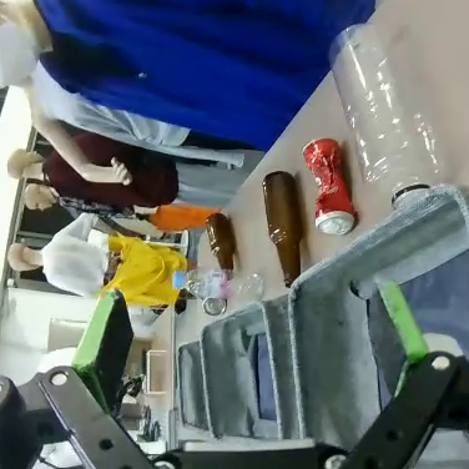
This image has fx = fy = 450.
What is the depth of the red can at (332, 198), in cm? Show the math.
Real size ≈ 13.0 cm
Opposite edges: (322, 138), (338, 234)
Size in pixels = sqrt((338 - 322)^2 + (234 - 138)^2) = 97 px
Depth = focal length * real size / size in pixels = 450 * 13.0 / 97 = 60.3 cm
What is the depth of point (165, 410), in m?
2.343
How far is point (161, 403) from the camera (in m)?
2.406
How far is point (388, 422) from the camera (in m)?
0.080
